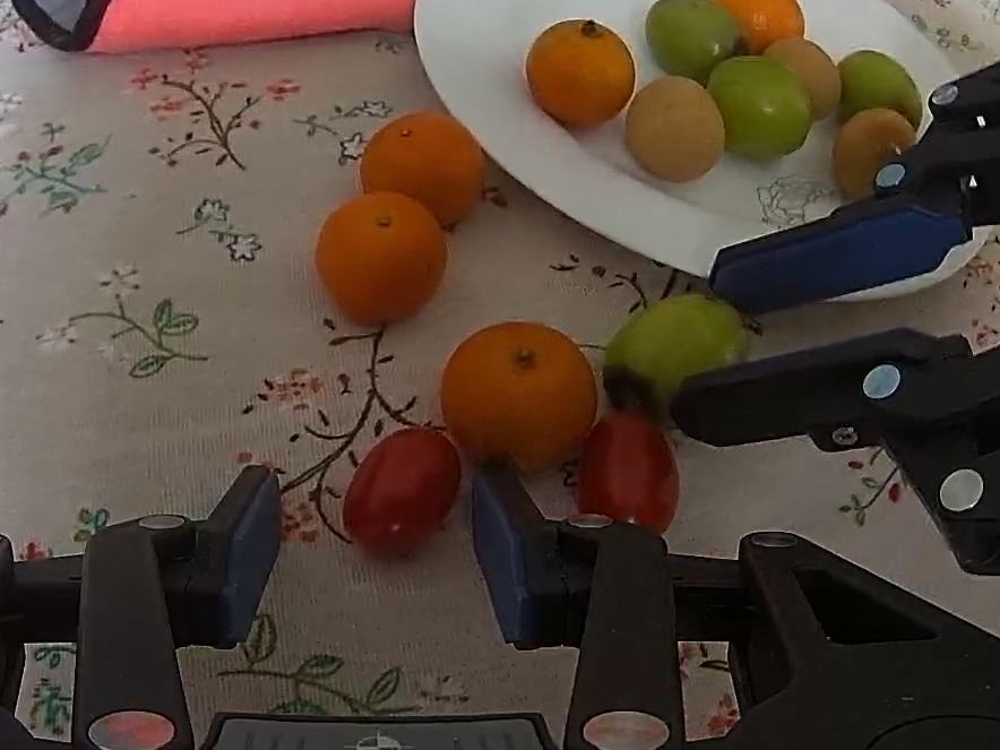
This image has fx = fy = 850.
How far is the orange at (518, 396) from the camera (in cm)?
17.4
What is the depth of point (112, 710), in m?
0.063
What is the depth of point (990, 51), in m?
0.311
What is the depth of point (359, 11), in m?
0.269
